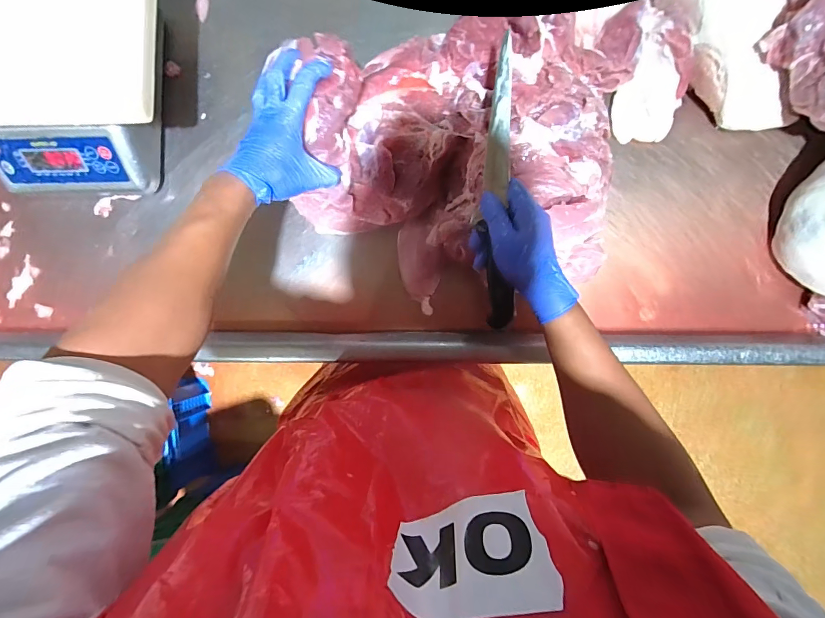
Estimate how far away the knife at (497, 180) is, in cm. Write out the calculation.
Edge pixels: (504, 34), (506, 327)
Physical size across the view ≈ 32.3 cm
Size in pixels = √((506 − 504)² + (327 − 34)²) = 293 px
Focal length ≈ 390 px
Depth = focal length × physical size / size in pixels = 390 × 32.3 / 293 = 43.0 cm
